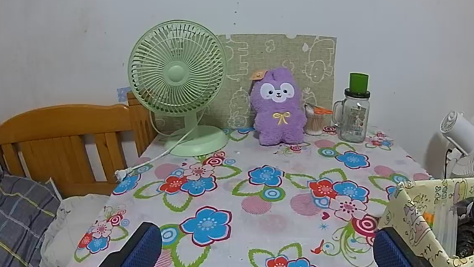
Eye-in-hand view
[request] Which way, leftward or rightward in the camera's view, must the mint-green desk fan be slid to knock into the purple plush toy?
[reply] rightward
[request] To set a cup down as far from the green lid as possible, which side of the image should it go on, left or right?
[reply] left
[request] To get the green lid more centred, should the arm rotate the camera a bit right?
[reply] yes
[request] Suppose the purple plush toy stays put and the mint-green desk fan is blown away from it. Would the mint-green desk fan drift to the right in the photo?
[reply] no
